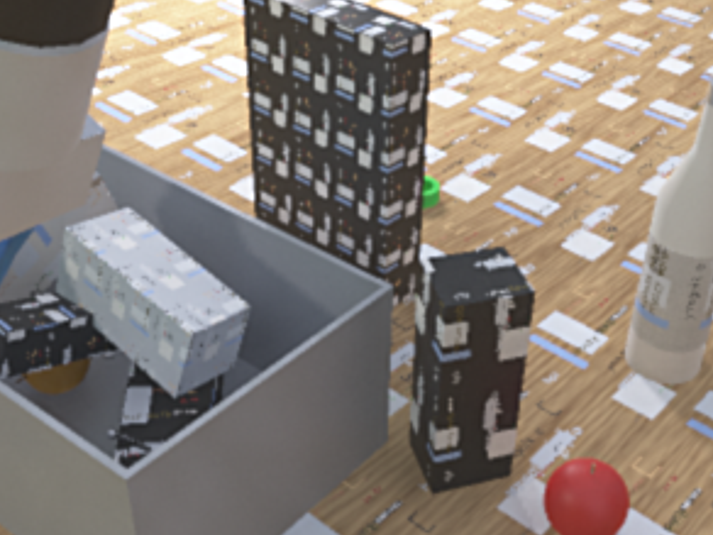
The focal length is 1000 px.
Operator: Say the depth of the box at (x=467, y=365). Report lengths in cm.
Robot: Roughly 76.1 cm
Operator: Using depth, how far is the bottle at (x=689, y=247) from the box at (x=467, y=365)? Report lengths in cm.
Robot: Roughly 24.8 cm
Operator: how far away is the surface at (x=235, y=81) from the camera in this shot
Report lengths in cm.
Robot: Roughly 148.4 cm
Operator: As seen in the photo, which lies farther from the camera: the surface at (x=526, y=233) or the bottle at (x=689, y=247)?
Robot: The surface at (x=526, y=233)
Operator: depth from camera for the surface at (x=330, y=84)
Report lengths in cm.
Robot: Roughly 94.4 cm
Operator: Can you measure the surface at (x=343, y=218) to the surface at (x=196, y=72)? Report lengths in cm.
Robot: Roughly 58.9 cm
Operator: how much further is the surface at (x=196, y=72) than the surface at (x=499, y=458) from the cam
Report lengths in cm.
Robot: Roughly 67.4 cm
